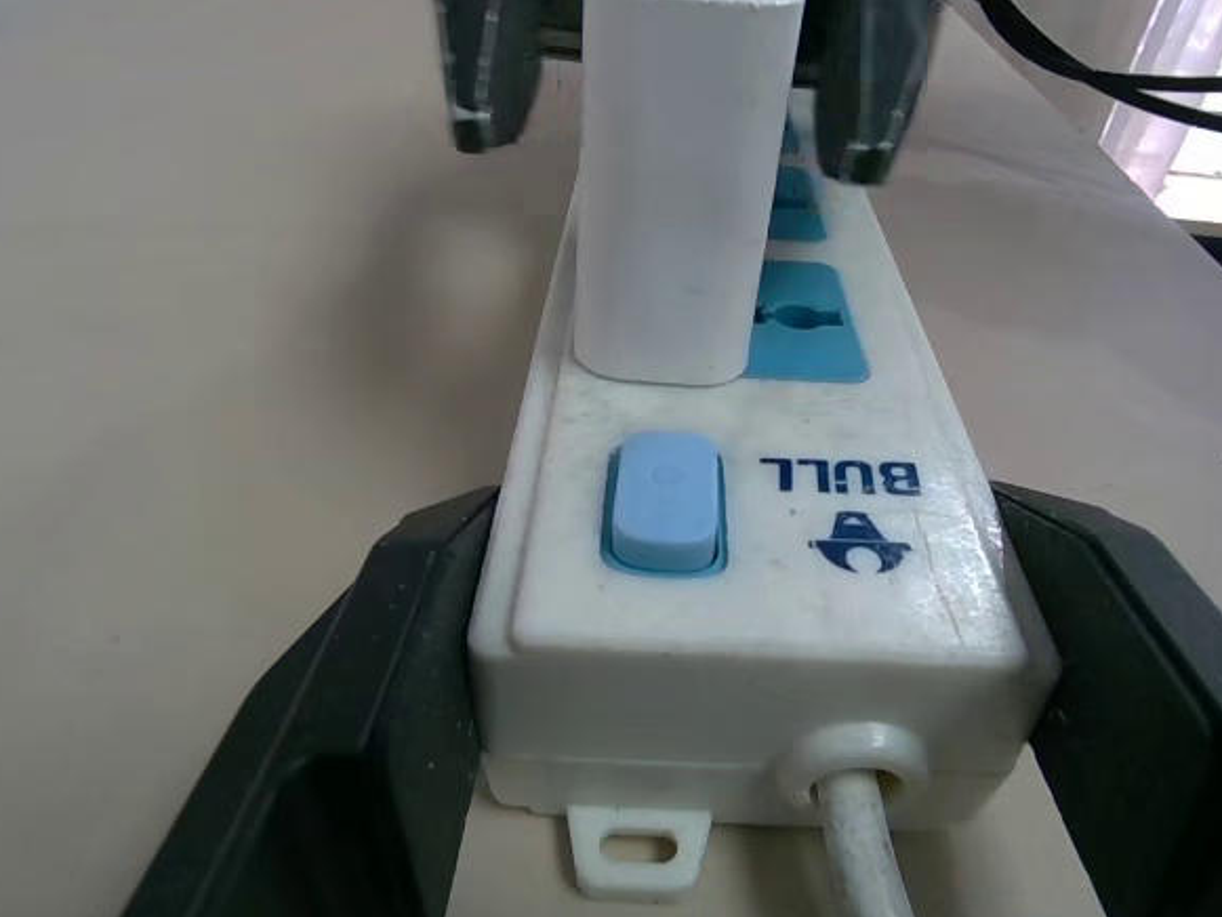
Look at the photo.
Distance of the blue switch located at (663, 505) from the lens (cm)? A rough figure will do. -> About 9cm.
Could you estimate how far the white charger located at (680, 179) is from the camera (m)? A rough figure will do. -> Maybe 0.09m.
